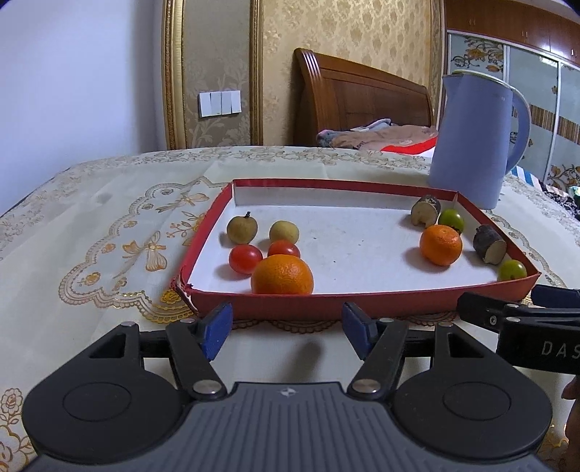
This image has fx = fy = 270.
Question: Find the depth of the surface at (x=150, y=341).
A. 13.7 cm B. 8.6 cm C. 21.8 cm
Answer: B

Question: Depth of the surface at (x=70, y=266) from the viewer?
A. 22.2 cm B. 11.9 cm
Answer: A

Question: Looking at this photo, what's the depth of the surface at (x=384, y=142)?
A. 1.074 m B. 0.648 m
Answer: A

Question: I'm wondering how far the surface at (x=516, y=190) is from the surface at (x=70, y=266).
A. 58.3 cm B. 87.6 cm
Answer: B

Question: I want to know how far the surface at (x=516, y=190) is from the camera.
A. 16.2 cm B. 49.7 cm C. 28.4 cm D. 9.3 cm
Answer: B

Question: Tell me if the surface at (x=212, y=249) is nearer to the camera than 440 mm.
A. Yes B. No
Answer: A

